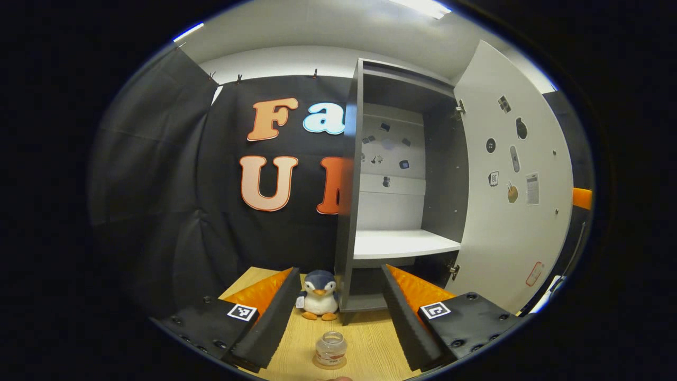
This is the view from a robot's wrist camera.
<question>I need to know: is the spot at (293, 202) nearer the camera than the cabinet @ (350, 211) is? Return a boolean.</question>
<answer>False</answer>
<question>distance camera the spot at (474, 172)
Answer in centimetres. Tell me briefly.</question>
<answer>The depth is 37.9 cm.</answer>
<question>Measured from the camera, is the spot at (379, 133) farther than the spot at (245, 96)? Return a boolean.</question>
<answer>False</answer>
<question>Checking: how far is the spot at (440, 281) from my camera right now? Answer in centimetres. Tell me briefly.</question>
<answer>The spot at (440, 281) sits about 43.5 cm away.</answer>
